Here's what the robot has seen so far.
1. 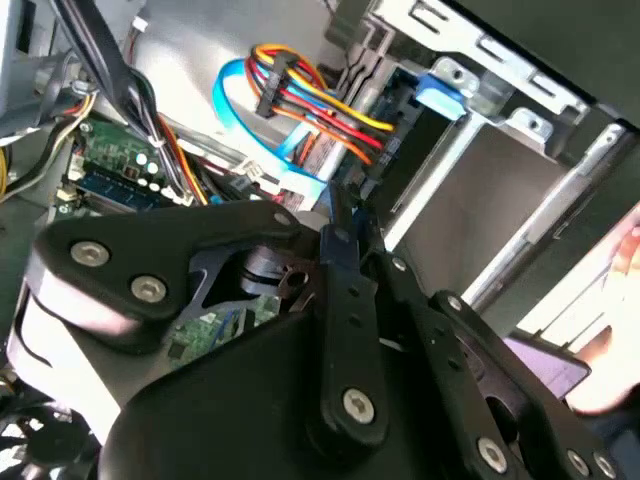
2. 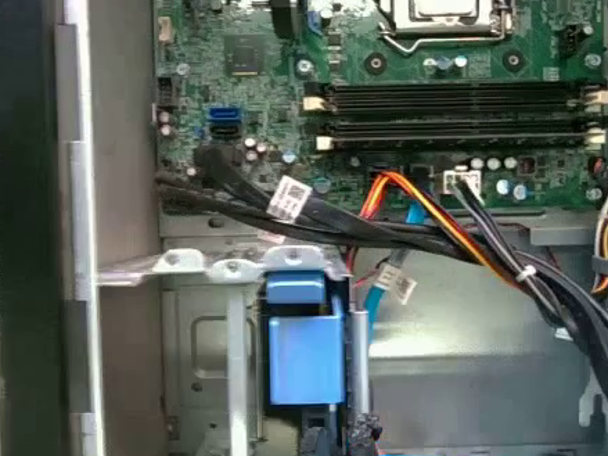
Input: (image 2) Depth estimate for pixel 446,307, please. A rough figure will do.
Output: Roughly 13in
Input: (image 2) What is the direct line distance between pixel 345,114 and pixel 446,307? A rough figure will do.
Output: Roughly 5in
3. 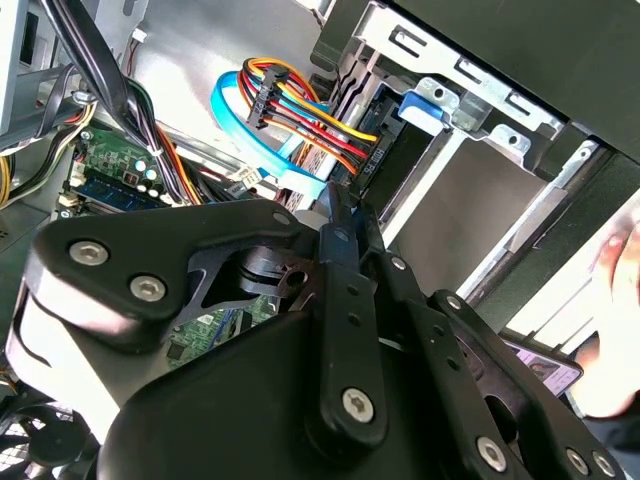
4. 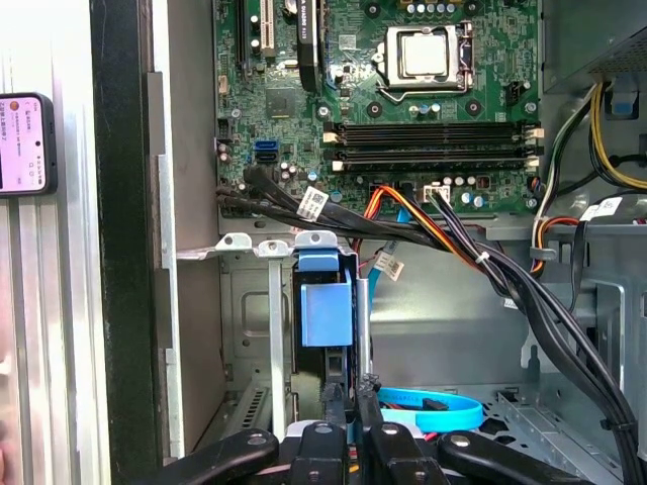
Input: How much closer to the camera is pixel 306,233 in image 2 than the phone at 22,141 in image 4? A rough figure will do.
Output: 3in
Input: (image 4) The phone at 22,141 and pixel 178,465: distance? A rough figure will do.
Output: Roughly 13in
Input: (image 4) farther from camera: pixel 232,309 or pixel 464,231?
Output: Pixel 232,309
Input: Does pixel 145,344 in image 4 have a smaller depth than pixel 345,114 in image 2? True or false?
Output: True
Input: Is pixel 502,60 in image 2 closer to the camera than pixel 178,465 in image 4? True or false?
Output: False
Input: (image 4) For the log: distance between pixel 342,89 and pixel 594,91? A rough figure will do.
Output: Roughly 7in
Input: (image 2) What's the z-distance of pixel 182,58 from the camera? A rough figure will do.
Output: Roughly 12in
